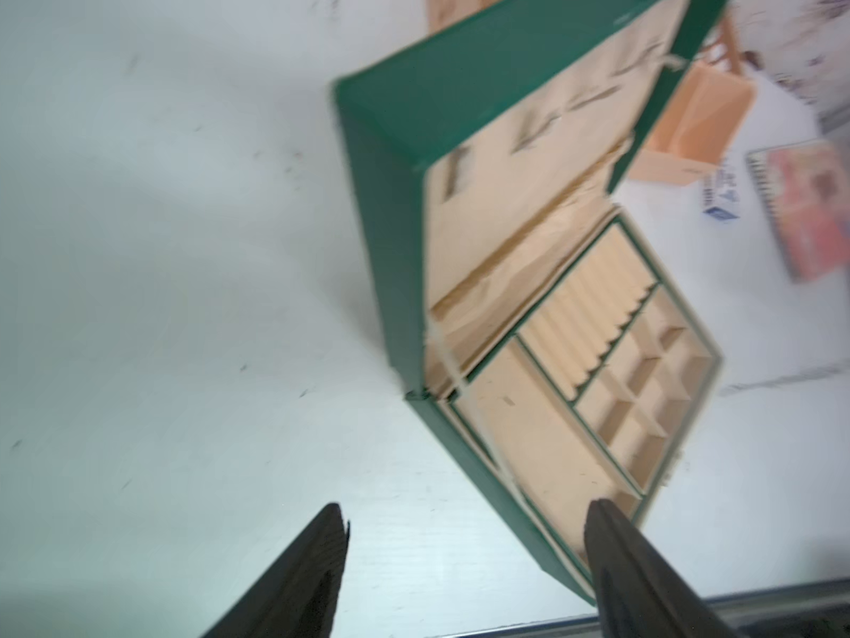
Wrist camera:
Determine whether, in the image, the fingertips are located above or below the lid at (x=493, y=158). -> Below
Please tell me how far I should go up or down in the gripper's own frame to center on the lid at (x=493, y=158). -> Up 3.0 in
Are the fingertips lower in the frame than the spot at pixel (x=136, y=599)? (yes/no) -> No
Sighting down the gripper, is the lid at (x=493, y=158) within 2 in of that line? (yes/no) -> No
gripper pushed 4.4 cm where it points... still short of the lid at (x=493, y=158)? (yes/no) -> Yes
